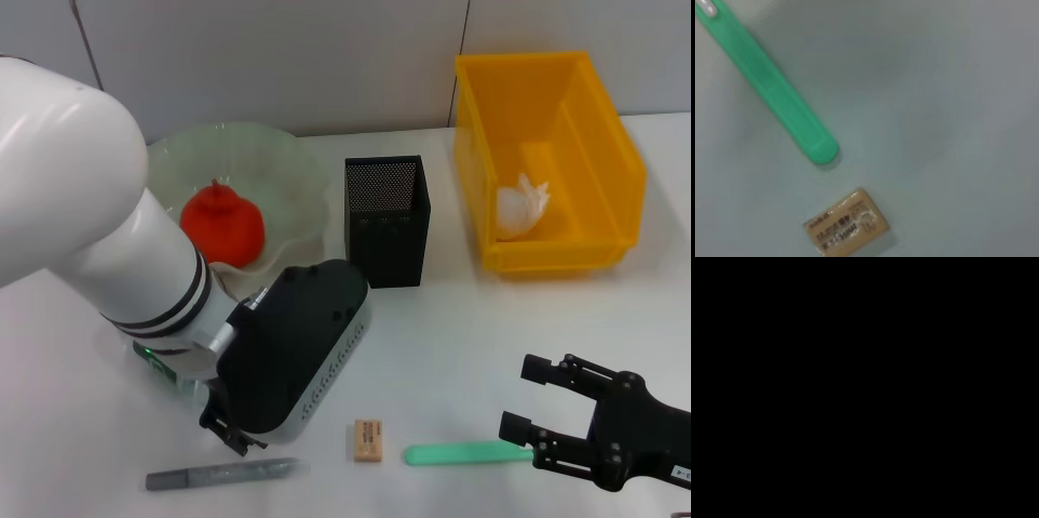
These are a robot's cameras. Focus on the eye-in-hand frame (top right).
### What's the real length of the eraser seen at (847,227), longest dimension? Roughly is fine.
~3 centimetres

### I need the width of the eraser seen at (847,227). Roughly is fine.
~2 centimetres

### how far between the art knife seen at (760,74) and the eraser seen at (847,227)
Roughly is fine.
~9 centimetres

